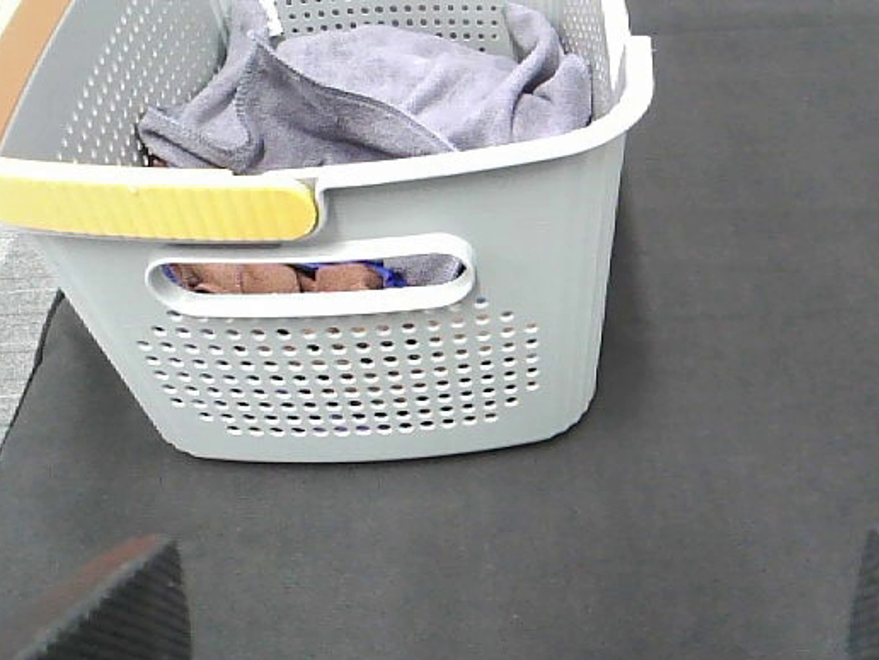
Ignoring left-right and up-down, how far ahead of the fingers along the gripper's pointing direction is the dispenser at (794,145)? I'd need a view that shows the dispenser, and this one doesn't.
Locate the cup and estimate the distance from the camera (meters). I'd need a view that shows the cup, and this one doesn't.
Lateral offset, tool tip to the perforated basket at (370,367)? 0.061 m left, roughly.
